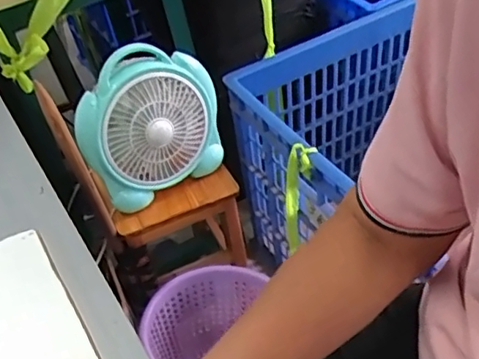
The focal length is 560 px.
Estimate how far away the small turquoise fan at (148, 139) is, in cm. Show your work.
Endpoints: (129, 44), (199, 178)
Physical size ≈ 25.4 cm
Size in pixels = sqrt((199 - 129)^2 + (178 - 44)^2) = 151 px
Depth = focal length * physical size / size in pixels = 560 * 25.4 / 151 = 94.2 cm
